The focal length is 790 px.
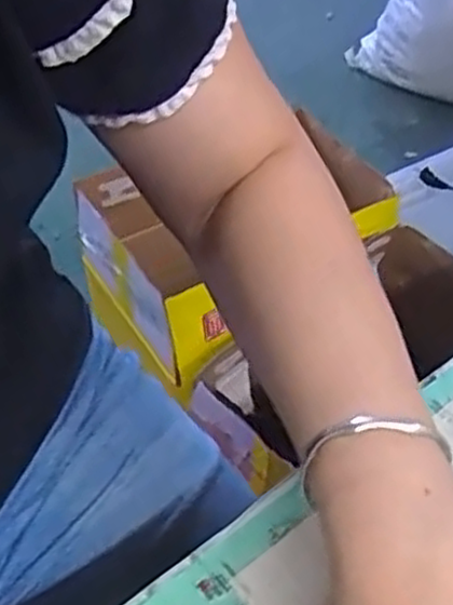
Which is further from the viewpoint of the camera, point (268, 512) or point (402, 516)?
point (268, 512)

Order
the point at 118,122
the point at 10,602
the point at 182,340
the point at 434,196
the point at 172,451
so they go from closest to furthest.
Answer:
1. the point at 118,122
2. the point at 10,602
3. the point at 172,451
4. the point at 182,340
5. the point at 434,196

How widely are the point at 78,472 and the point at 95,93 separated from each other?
0.748 feet

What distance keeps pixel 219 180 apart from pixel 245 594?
0.168 metres

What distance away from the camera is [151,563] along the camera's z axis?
437mm

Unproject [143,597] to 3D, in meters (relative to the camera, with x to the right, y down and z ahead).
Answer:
(-0.030, 0.110, 0.291)

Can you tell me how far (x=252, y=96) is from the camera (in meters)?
0.329

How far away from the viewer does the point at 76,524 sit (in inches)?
16.63

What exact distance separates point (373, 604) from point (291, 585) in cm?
7.8

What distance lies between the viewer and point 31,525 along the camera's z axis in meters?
0.422

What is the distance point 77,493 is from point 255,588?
0.519ft

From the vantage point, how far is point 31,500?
1.367 ft

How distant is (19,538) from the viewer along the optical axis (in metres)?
0.419

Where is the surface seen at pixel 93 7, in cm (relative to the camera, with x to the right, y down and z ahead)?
(-3.9, -8.6, 24.1)

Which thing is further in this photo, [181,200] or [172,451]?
[172,451]

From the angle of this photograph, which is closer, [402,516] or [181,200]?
[402,516]

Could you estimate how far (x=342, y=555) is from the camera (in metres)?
0.240

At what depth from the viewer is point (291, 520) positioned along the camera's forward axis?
1.017 ft

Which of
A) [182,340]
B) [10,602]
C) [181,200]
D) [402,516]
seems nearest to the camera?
[402,516]

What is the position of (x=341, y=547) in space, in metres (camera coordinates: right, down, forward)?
(0.036, 0.076, 0.241)

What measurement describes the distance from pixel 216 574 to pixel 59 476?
0.507 feet

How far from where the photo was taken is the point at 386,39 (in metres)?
1.656

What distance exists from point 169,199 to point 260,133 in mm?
51
